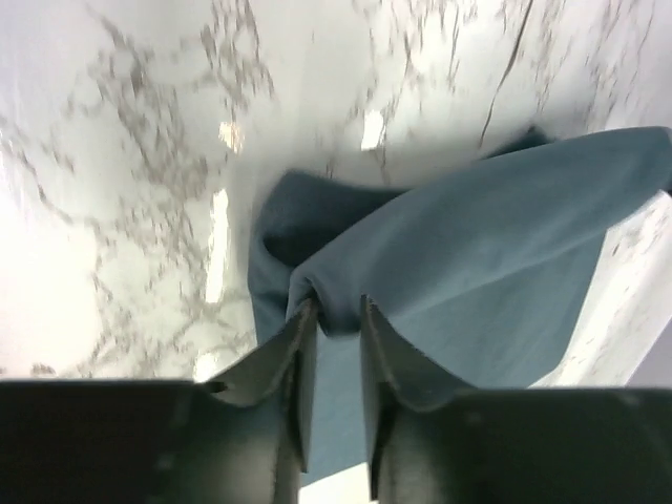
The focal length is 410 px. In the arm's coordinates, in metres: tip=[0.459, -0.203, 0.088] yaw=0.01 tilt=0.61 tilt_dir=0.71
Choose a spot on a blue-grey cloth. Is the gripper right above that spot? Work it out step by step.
Blue-grey cloth: pixel (477, 259)
Where the gripper would land: (320, 286)
Offset right in the picture ≈ 0.080 m
Offset up in the picture ≈ -0.008 m, ignoring height (the point only appears above the landing spot because of the viewpoint)
Picture right, in the arm's axes = (cos(yaw), sin(yaw)) = (cos(0.01), sin(0.01)) = (1.000, 0.010)
Picture up, in the arm's axes = (-sin(yaw), cos(yaw)) = (-0.010, 1.000)
Move = offset right × picture right + offset up × picture up = 0.080 × (1.000, 0.010) + (-0.008) × (-0.010, 1.000) = (0.080, -0.007) m
Goal = tip + move = (0.459, -0.203) + (0.080, -0.007) = (0.539, -0.210) m
Length of the move = √(0.080² + (-0.007)²) = 0.080 m
Lined up (within 0.02 m)? 0.080 ≥ 0.02, so no
